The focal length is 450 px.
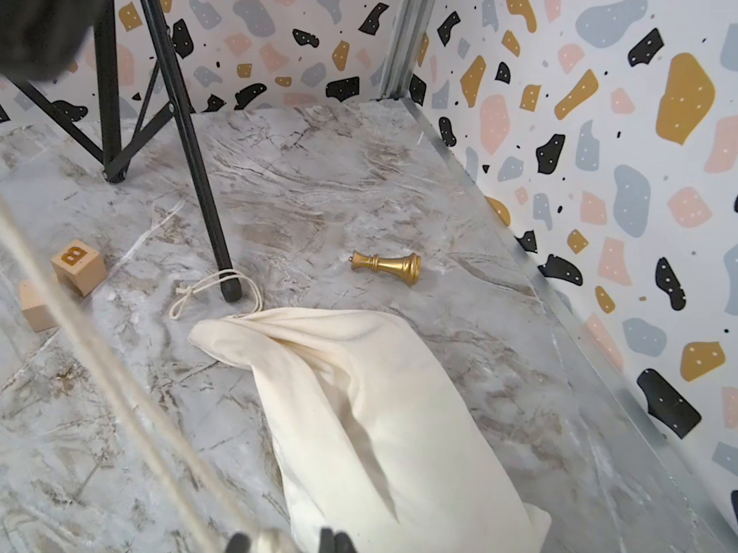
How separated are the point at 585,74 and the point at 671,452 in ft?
1.081

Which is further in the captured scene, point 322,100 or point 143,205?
point 322,100

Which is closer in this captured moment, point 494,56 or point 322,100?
point 494,56

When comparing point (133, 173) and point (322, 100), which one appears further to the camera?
point (322, 100)

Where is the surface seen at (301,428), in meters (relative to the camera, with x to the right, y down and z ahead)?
(-0.041, 0.083, 0.252)

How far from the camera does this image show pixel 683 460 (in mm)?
441

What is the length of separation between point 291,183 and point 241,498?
0.330 m

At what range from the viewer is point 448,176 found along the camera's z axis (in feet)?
1.945

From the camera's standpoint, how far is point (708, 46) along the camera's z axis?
0.393 meters

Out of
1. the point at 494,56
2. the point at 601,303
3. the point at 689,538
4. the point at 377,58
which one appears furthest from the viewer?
the point at 377,58

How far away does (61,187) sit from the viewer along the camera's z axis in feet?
1.415

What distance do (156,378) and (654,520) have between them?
401 millimetres

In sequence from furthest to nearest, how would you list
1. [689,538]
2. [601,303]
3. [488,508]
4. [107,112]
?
[601,303]
[107,112]
[689,538]
[488,508]

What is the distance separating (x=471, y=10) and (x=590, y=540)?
0.537 metres

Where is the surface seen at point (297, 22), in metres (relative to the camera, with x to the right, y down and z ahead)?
(-0.103, -0.318, 0.616)

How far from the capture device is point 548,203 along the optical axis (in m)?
0.530

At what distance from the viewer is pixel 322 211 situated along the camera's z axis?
500mm

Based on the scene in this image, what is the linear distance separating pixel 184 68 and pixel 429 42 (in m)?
0.342

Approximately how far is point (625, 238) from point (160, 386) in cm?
43.4

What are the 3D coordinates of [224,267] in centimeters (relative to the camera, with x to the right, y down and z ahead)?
(-13.1, -0.7, 38.4)

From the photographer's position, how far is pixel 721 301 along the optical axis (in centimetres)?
40.6

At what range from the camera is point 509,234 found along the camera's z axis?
1.877 feet

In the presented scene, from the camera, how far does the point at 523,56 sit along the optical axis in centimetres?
53.3
